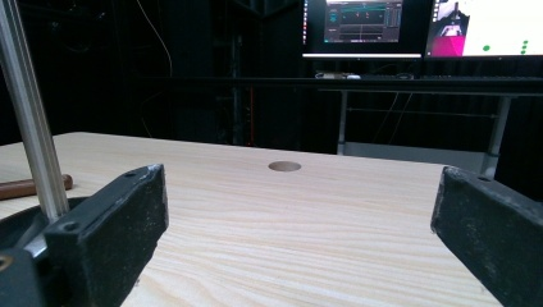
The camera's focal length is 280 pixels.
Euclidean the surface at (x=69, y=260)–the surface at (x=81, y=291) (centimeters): 0.7
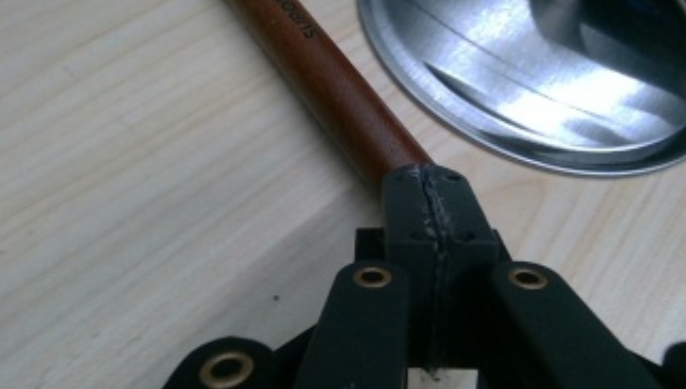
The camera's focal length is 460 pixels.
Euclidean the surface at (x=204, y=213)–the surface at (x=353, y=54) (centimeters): 7.4
